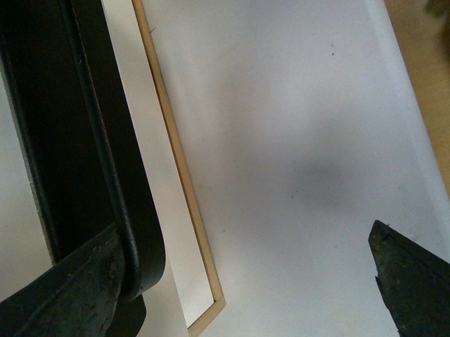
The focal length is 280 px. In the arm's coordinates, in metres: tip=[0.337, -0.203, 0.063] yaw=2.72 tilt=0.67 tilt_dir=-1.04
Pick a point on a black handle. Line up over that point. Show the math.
Black handle: at (92, 140)
Going straight down, the gripper lands at: (326, 181)
Gap right in the image ≈ -0.043 m
Gap up in the image ≈ 0.031 m
Image right, in the arm's axes = (cos(yaw), sin(yaw)) = (cos(2.72), sin(2.72)) = (-0.912, 0.409)
Image up, in the arm's axes = (-sin(yaw), cos(yaw)) = (-0.409, -0.912)
Move = gap right × image right + gap up × image up = -0.043 × (-0.912, 0.409) + 0.031 × (-0.409, -0.912) = (0.027, -0.046) m
New position = tip + move = (0.337, -0.203) + (0.027, -0.046) = (0.364, -0.249) m
Length of the move = √(0.027² + (-0.046)²) = 0.053 m
Lined up before moving (within 0.02 m)? 0.053 ≥ 0.02, so no
